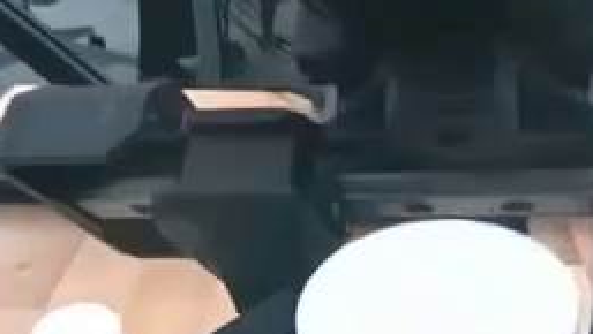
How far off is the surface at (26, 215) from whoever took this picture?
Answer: About 0.55 meters
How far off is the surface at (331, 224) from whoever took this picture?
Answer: About 0.14 meters
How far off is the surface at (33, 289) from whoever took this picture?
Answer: About 0.48 meters
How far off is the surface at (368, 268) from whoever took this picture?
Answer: About 0.10 meters
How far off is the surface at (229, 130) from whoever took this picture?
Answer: About 0.15 meters
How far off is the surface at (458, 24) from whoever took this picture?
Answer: About 0.13 meters
